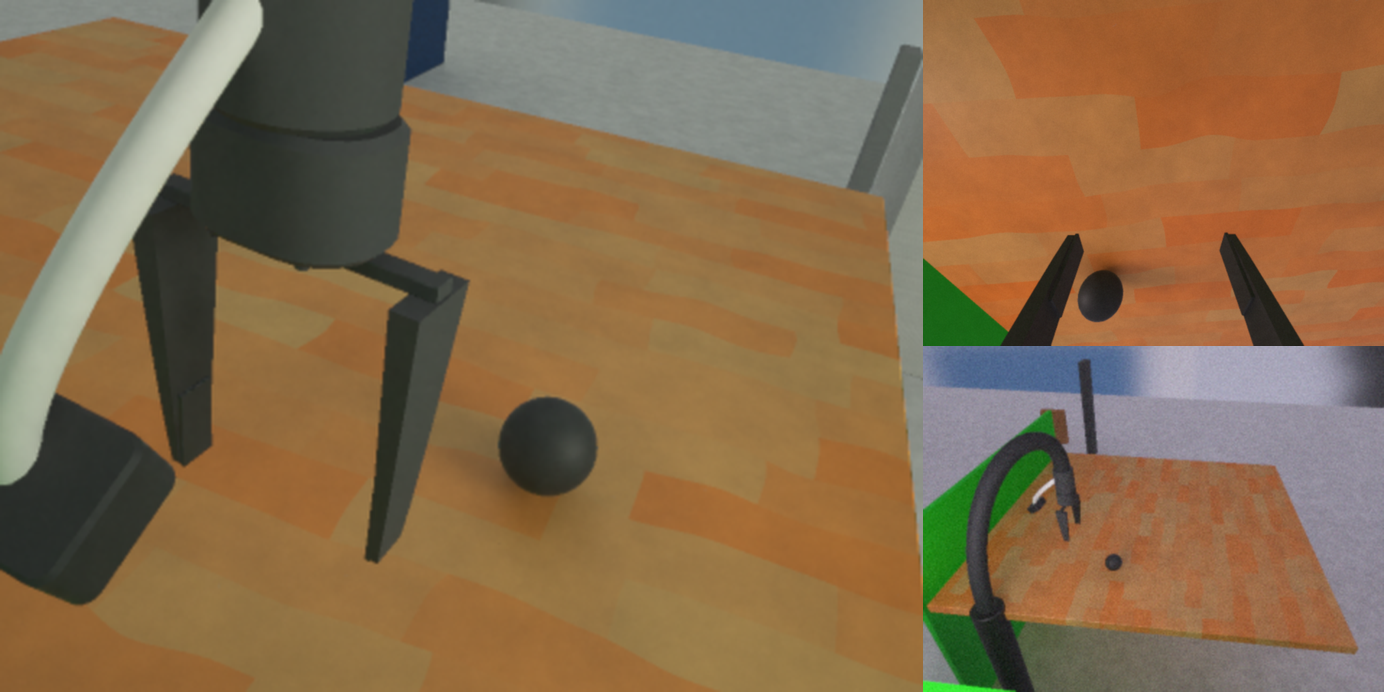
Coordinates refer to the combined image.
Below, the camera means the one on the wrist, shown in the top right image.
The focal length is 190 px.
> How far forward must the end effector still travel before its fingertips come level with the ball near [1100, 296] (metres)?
Roughly 0.034 metres
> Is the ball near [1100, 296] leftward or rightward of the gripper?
Left
